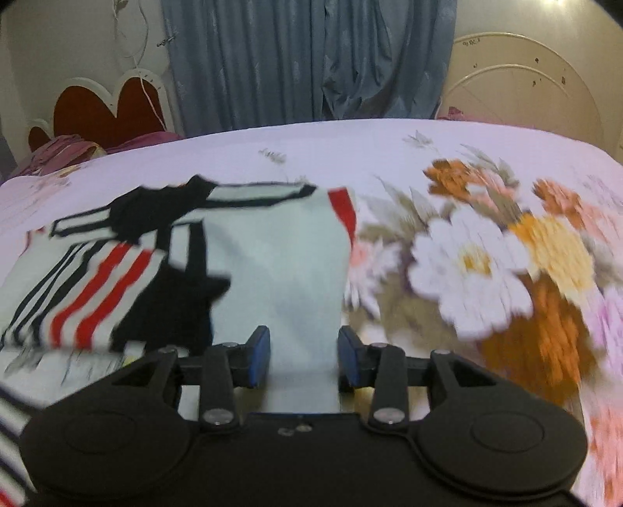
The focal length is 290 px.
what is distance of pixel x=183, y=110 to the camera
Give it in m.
1.389
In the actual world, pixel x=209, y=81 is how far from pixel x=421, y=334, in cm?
162.4
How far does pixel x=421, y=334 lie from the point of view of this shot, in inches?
7.5
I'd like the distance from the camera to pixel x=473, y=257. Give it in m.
0.233
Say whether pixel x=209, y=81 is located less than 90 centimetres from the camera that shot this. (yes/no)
No.
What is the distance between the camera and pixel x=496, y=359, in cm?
16.4
